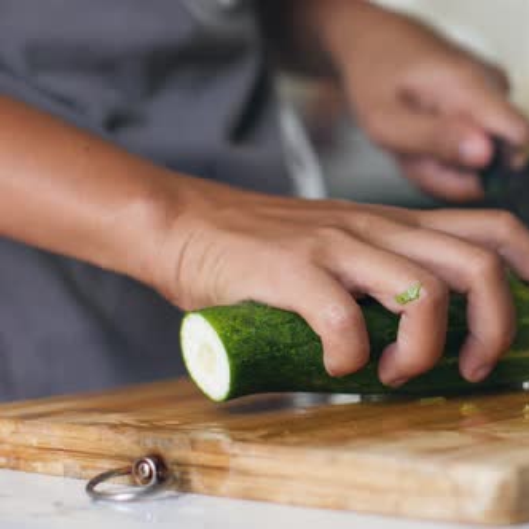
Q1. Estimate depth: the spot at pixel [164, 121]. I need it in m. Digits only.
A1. 1.106

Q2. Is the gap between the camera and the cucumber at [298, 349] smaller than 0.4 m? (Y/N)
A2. N

